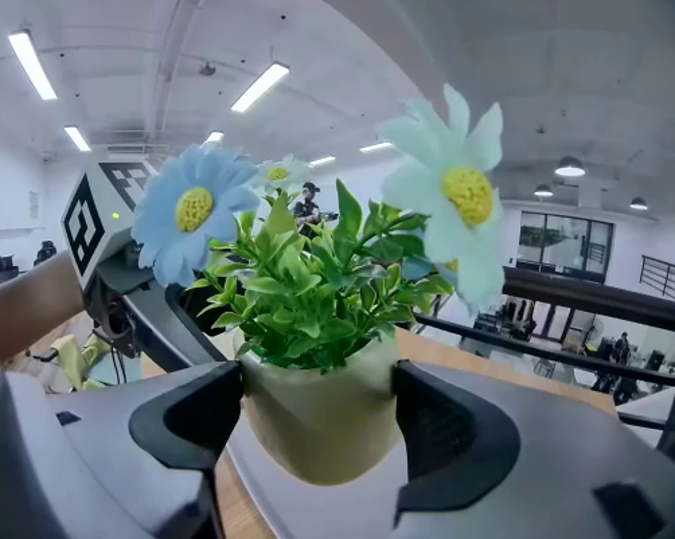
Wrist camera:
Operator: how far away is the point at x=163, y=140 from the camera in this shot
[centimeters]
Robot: About 334.1 cm.
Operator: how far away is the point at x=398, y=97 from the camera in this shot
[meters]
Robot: 3.275 m, roughly.
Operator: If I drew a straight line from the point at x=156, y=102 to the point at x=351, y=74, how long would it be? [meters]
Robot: Somewhere around 3.571 m.
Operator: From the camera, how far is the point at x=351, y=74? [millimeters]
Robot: Depth: 2637 mm.
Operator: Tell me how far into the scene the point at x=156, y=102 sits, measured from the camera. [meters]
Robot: Estimated at 2.199 m.
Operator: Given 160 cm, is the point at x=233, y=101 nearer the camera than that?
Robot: no
